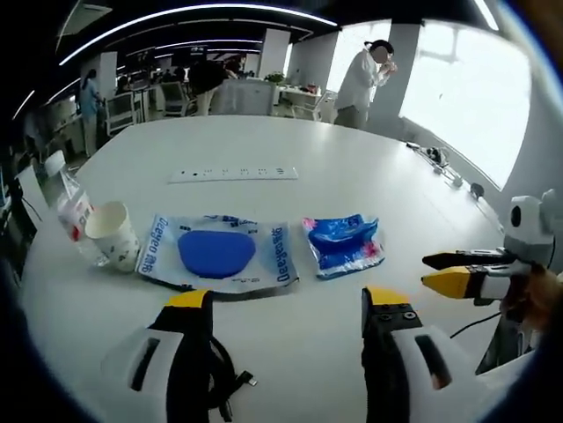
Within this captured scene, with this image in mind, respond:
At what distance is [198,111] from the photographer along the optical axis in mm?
2240

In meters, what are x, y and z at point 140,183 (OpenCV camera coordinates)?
(-0.333, -0.058, 0.321)

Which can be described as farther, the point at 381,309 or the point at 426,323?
the point at 426,323

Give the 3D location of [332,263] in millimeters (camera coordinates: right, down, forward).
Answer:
(66, 79, 255)

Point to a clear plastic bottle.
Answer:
(70, 214)

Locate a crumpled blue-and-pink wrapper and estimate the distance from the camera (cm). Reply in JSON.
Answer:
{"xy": [344, 244], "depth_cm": 26.9}

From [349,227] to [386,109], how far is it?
2.72 m

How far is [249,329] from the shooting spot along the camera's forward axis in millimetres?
172

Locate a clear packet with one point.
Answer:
(217, 256)

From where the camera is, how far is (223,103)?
125.2 cm

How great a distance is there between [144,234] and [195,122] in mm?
648

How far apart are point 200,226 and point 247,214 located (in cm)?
8.4

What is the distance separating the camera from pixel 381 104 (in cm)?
221.0

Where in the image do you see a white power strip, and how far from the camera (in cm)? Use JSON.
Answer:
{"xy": [232, 174], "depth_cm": 39.9}

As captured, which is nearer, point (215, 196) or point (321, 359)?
point (321, 359)

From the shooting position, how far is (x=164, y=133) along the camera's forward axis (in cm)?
55.9

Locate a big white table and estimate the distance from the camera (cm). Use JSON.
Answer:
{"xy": [352, 167], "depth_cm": 53.7}

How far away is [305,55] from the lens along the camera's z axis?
402.6 cm

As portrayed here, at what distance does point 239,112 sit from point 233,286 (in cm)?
144.8

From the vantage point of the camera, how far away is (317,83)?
12.637 ft

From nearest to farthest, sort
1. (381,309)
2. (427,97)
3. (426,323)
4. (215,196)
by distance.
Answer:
(381,309)
(426,323)
(215,196)
(427,97)

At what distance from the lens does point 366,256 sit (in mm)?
279

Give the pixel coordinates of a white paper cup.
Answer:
(114, 235)
